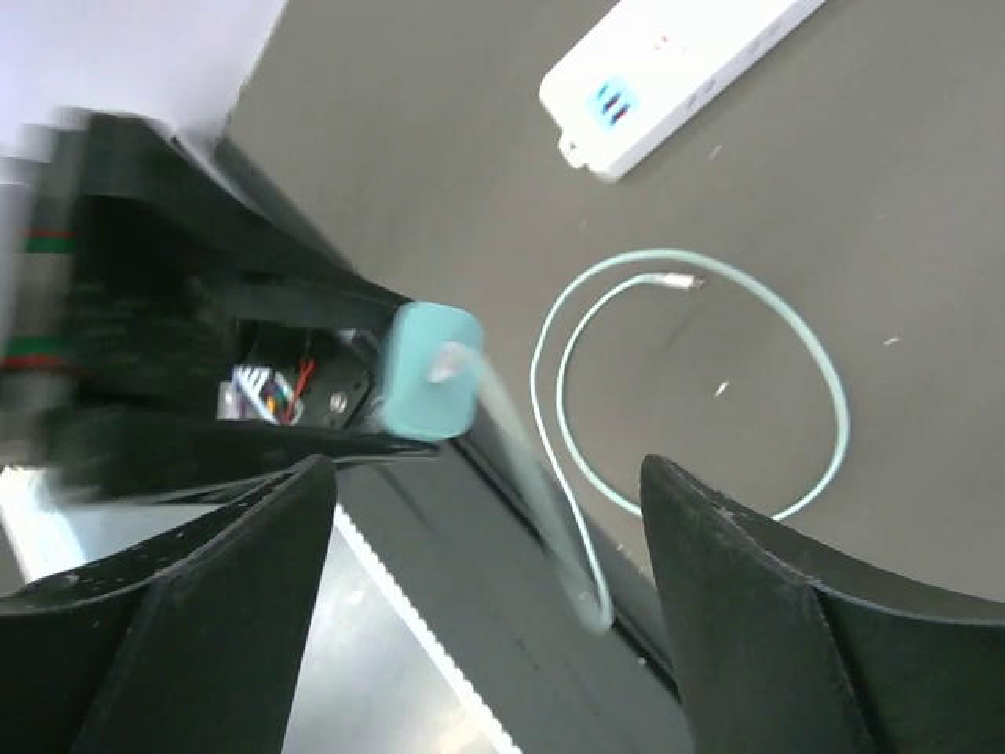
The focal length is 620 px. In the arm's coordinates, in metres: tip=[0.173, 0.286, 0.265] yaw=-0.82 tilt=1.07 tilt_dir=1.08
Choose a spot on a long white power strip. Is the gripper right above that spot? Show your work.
Long white power strip: pixel (657, 58)
Spot straight below the gripper: (705, 456)
Error right in the picture ≈ -0.011 m
Error up in the picture ≈ 0.233 m
Picture right, in the arm's axes = (cos(yaw), sin(yaw)) = (cos(-0.82), sin(-0.82)) = (0.682, -0.731)
Picture up, in the arm's axes = (-sin(yaw), cos(yaw)) = (0.731, 0.682)
Move = error right × picture right + error up × picture up = -0.011 × (0.682, -0.731) + 0.233 × (0.731, 0.682) = (0.163, 0.167) m
Target = tip + move = (0.173, 0.286) + (0.163, 0.167) = (0.336, 0.453) m
Length of the move = √(0.163² + 0.167²) = 0.233 m
Lined up (within 0.02 m)? 0.233 ≥ 0.02, so no
